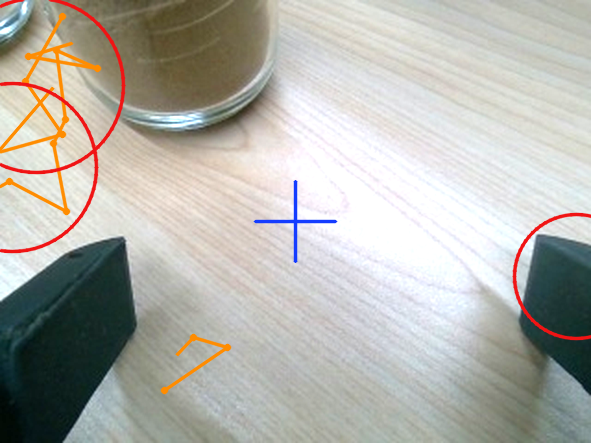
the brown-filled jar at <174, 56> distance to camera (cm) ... 8.5
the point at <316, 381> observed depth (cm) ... 8.0
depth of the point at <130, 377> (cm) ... 8.0
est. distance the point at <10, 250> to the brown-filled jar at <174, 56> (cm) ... 6.0
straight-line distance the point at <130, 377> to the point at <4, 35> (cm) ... 11.6
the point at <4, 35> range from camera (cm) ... 12.3
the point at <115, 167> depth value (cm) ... 10.4
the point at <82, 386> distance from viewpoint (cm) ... 6.0
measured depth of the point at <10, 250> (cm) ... 9.3
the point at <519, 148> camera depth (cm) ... 11.0
